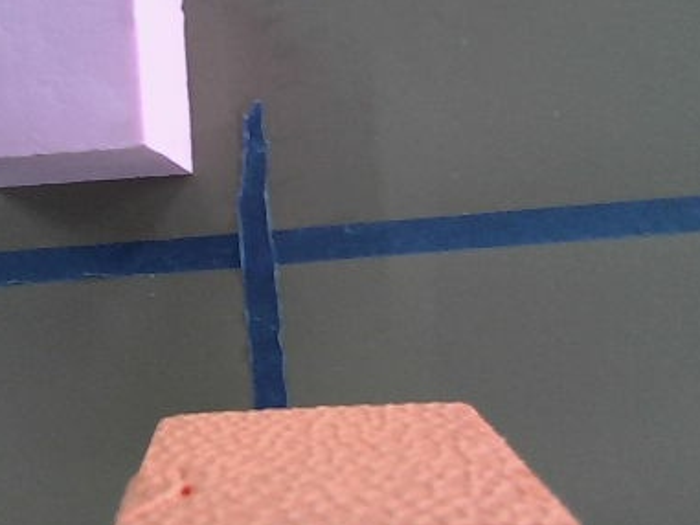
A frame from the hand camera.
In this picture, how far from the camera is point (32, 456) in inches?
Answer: Its depth is about 9.4 inches.
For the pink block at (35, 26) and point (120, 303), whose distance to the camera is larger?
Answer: Point (120, 303) is more distant.
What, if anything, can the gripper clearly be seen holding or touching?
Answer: Nothing that can be clearly seen
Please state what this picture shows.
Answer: The picture shows a grey surface with two crossing strips of blue tape, part of a lavender block at the upper left, and a textured salmon-coloured shape at the bottom edge.
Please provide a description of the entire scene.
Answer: A plain grey surface is marked with two strips of blue tape that cross each other. A pale purple block with flat faces is partly visible in the upper left corner. At the bottom edge, a salmon-coloured shape with a bumpy texture and a small red spot extends into view, covering the lower end of one strip.
